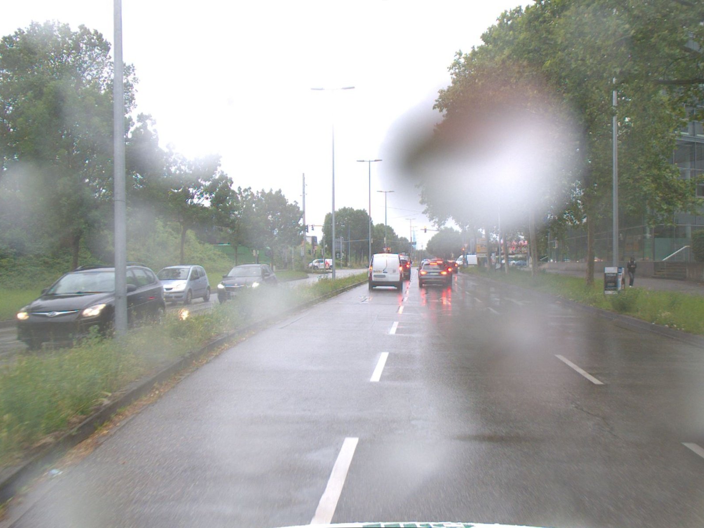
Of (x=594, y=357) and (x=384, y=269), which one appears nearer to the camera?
(x=594, y=357)

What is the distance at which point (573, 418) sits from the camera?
7.07 metres

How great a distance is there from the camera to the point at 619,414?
7248 millimetres

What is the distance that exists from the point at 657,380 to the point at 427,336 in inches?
228

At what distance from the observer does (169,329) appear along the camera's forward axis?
38.3 feet

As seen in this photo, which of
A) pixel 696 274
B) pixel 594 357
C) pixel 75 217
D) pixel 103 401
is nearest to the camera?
pixel 103 401

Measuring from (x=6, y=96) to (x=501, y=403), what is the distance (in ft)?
121

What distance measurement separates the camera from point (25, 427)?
539 cm

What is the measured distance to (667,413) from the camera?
24.0 ft

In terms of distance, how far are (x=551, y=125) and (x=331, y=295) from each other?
11.4 m

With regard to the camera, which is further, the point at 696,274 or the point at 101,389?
the point at 696,274

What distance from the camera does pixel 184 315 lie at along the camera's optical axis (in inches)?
529

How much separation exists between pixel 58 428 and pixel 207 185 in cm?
4184

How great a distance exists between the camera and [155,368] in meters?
9.23

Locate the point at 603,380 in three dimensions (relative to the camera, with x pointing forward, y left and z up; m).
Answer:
(9.37, -3.36, -1.48)

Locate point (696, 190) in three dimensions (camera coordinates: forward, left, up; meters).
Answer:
(27.77, -13.73, 2.80)

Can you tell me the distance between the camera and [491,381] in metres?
9.20

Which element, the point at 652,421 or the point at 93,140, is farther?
the point at 93,140

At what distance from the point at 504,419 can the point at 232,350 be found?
6.42 metres

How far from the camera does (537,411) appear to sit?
24.4 feet

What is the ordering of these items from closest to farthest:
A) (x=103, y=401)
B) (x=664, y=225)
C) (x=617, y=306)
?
(x=103, y=401) → (x=617, y=306) → (x=664, y=225)

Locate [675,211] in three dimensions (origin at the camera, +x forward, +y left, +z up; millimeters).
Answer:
(27514, -12767, 1985)

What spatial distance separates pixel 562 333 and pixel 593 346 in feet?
6.40
